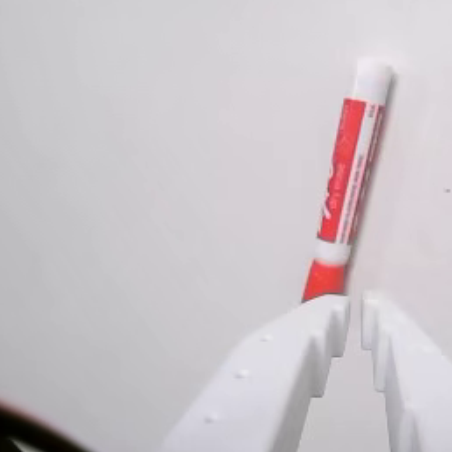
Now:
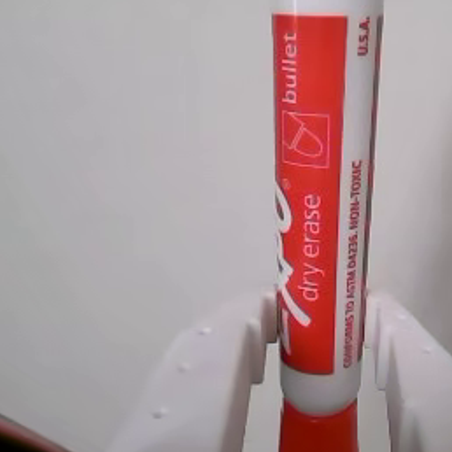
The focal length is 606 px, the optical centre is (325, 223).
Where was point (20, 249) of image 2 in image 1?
[33, 247]
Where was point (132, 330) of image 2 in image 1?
[98, 339]
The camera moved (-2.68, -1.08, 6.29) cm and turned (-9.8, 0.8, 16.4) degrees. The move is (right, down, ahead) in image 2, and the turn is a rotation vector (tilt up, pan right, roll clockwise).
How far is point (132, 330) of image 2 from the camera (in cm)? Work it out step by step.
Match in image 1: (98, 339)
Lens distortion: small
With the camera's turn undone = (98, 339) rotated by (9.8, -0.8, -16.4) degrees = (121, 295)
Disparity in y = 295 − 330 = -35 px
Pixels from centre = 295 − 223 = 72 px
Depth = (focal length × move down − pixels from centre × move ahead) ÷ disparity = (606 × (-1.08) − 72 × 6.29) ÷ (-35) = (-654.48 − 452.88) ÷ (-35) = -1107.36 ÷ (-35) = 31.6 cm
